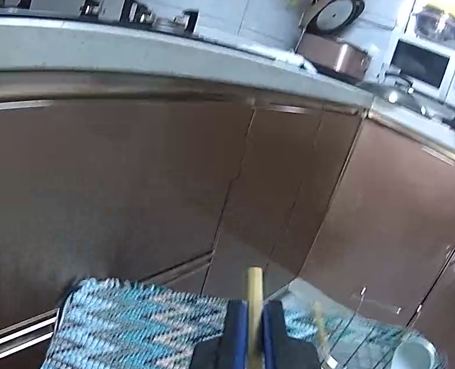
Operator: Taking depth into account, what's the distance between the surface at 442,82 and the zigzag cloth located at 122,348?
a: 2498 millimeters
b: 1517 millimeters
Robot: b
Operator: ok so the surface at 35,56 and the zigzag cloth located at 122,348, which one is further away from the camera in this shot
a: the surface at 35,56
b: the zigzag cloth located at 122,348
Robot: b
Operator: Distance of the surface at 16,302 from the lens?
a: 383 millimeters
b: 190 millimeters
Robot: a
Operator: I'm wondering how far the surface at 35,56 is from the surface at 16,302.
a: 167 millimeters
b: 301 millimeters
Robot: b
